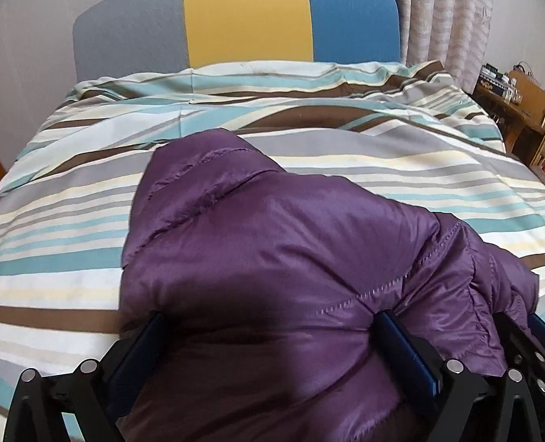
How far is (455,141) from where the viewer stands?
0.223 meters

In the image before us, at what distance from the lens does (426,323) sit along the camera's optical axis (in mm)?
94

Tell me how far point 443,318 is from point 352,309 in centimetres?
5.0

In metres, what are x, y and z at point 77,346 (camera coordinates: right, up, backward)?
(-0.131, -0.080, -0.115)

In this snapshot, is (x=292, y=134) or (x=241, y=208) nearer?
(x=241, y=208)

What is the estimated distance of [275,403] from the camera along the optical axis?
0.071 meters

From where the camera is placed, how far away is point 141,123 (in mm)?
328

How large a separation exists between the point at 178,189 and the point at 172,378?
0.079m

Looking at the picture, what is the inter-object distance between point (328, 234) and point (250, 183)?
0.118 ft

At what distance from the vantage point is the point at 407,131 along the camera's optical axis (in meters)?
0.238

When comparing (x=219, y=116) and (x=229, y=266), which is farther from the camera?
(x=219, y=116)

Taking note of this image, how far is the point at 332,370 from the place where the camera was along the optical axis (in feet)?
0.257

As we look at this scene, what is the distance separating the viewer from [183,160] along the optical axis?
113 millimetres

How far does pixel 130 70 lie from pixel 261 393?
0.826 metres

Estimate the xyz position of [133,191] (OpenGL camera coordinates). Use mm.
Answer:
(-116, 27, -189)

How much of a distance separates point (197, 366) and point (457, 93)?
88.5cm

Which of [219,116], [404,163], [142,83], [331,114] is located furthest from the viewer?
[142,83]

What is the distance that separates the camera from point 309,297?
0.089 meters

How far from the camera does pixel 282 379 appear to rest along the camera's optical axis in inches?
2.99

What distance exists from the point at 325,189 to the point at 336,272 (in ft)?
0.105

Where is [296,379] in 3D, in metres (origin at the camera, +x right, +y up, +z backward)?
(0.008, -0.055, -0.076)

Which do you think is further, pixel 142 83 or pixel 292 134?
pixel 142 83

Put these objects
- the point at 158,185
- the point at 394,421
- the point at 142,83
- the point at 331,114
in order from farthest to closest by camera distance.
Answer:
1. the point at 142,83
2. the point at 331,114
3. the point at 158,185
4. the point at 394,421
